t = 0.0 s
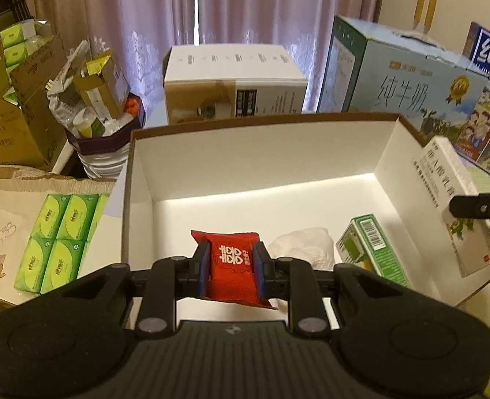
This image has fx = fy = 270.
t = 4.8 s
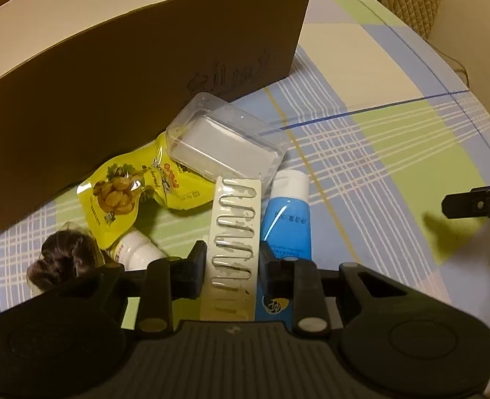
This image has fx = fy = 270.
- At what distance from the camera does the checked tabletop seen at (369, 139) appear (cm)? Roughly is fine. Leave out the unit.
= 25
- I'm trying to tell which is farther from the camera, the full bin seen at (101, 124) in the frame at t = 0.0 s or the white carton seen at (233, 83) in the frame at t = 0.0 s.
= full bin
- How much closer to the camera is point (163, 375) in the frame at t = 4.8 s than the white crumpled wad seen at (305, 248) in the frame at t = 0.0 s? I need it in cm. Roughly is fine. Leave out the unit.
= 21
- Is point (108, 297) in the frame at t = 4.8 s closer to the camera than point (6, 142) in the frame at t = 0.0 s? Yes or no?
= yes
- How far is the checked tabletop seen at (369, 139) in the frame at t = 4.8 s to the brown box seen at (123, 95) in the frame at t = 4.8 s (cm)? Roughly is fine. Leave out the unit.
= 22
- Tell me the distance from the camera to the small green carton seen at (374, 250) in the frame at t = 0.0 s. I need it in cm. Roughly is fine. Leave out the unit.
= 25
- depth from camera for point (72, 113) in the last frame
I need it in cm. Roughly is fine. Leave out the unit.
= 14
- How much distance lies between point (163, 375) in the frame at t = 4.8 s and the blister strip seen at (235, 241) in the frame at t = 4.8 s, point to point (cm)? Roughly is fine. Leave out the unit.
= 10
